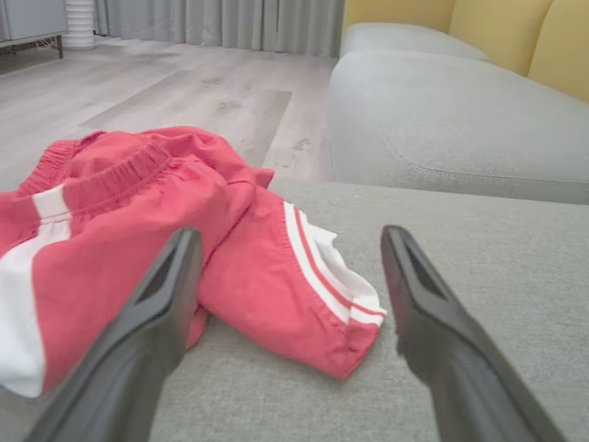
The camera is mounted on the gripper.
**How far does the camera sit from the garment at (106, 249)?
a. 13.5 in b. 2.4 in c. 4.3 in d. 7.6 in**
d

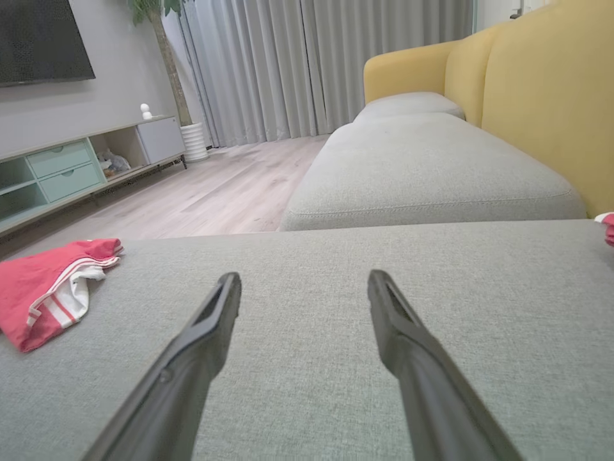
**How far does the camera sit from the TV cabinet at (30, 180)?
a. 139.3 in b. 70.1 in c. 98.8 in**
b

